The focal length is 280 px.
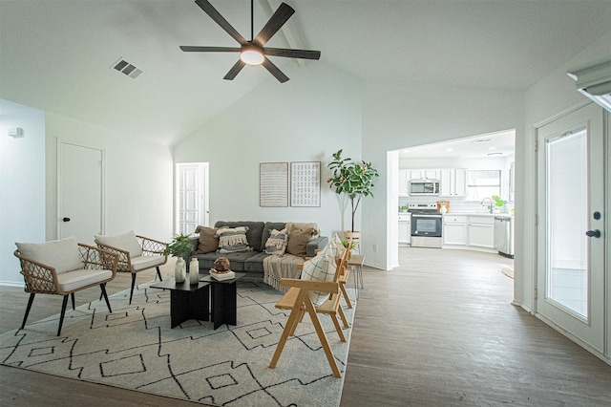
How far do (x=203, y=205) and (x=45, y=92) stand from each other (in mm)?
3616

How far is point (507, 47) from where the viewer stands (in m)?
2.74

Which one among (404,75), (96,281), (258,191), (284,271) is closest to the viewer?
(96,281)

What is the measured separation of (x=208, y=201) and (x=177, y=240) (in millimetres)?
3334

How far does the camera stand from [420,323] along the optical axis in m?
2.92

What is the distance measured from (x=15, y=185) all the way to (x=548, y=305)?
6990 millimetres

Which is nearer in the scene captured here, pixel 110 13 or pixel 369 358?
pixel 369 358

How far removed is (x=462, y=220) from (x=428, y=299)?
14.9 feet

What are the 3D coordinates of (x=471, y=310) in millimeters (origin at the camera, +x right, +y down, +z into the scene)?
(1931, 1241, 3291)

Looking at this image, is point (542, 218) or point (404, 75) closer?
point (542, 218)

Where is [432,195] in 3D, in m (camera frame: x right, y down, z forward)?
(3.61, -0.23, 8.00)

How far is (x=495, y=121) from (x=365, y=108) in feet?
7.10

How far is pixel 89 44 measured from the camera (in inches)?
130

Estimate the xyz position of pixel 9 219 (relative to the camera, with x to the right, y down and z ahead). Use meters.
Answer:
(-4.39, 0.23, 4.18)

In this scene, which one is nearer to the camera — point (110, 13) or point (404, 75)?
point (110, 13)

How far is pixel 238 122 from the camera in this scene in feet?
19.6

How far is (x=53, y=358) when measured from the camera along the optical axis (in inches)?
87.0

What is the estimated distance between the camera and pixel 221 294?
283cm

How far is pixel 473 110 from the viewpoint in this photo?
397 cm

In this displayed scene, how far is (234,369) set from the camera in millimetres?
2084

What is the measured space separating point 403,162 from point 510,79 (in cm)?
514

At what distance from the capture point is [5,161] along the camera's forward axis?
13.7 ft

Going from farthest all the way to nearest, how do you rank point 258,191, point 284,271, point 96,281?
point 258,191
point 284,271
point 96,281
